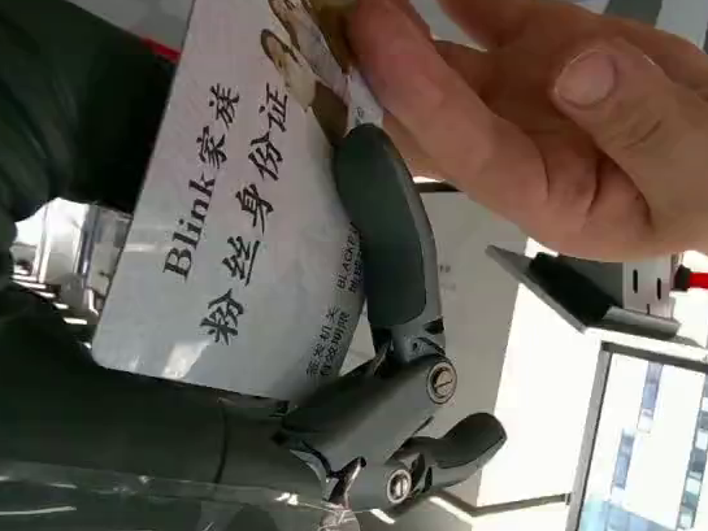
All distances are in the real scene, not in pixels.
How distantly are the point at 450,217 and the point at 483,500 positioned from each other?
5.641 feet

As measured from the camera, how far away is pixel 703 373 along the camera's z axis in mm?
3090

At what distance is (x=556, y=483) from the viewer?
3294mm

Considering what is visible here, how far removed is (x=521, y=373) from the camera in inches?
120.15

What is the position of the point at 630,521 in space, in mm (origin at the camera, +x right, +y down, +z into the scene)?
(1699, 1573, 3236)

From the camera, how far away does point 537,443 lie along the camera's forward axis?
124.40 inches

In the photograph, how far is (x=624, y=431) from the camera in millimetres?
3368

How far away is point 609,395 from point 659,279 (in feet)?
8.690

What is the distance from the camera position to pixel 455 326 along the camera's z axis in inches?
131.87

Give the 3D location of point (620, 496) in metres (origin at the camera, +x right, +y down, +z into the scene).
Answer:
(1.663, 1.445, 3.306)

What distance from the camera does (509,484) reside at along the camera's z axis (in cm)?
304.1

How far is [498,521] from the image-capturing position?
3.014 meters

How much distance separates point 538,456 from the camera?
3.178m

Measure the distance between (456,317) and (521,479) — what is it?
1.009 m

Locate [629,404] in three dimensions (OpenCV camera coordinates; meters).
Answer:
(1.742, 0.879, 3.372)

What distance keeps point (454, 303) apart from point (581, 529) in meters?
1.703

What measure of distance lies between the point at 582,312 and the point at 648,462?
282.7cm
